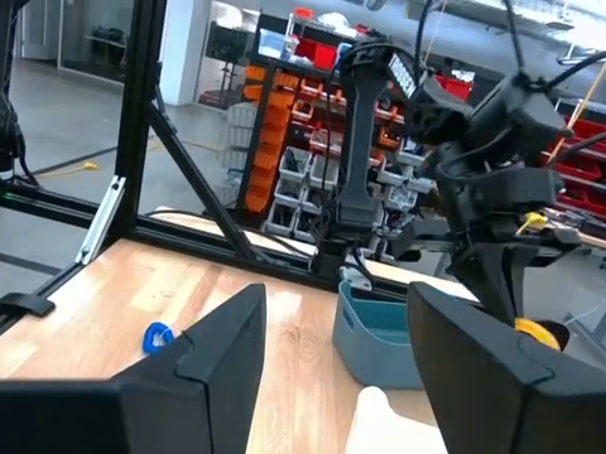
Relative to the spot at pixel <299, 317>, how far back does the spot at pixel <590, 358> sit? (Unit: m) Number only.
1.9
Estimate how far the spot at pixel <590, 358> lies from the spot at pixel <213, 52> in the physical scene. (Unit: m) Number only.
4.7
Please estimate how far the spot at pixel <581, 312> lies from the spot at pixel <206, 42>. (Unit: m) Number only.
4.7
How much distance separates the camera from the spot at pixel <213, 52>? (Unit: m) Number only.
4.9
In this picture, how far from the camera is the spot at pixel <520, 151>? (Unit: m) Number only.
0.4
